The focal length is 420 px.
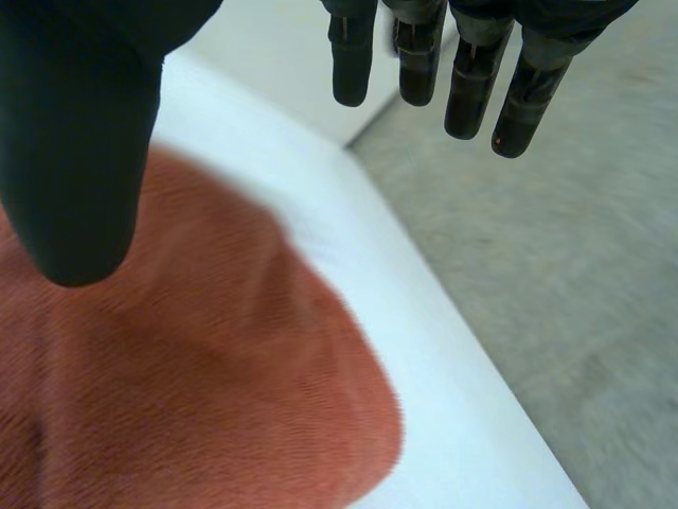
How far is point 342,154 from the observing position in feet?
2.762

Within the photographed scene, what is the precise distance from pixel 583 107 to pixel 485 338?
0.374 m

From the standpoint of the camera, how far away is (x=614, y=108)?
23.13 inches

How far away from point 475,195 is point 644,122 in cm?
24.5

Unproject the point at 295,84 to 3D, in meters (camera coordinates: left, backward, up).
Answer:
(0.070, -0.723, 0.289)

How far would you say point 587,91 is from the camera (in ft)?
2.017

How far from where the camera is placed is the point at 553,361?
0.574 m

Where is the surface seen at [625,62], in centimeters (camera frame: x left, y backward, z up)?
(-41.5, -59.0, 27.0)

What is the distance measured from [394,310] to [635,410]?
1.062 ft

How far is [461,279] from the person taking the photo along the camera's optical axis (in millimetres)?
683

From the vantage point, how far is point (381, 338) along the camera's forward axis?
429 mm

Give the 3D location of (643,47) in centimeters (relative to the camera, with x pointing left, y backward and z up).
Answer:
(-43.2, -57.9, 28.5)

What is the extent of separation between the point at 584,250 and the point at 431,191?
0.878ft

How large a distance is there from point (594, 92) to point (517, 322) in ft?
1.172

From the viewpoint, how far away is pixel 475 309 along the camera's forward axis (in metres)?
0.659

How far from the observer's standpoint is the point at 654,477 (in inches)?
19.10

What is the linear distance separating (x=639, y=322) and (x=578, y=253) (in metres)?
0.113

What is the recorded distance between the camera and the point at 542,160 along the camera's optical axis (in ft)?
2.087

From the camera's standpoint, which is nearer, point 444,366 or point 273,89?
point 444,366

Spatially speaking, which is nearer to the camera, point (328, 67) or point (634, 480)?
point (634, 480)

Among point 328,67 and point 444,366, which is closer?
point 444,366
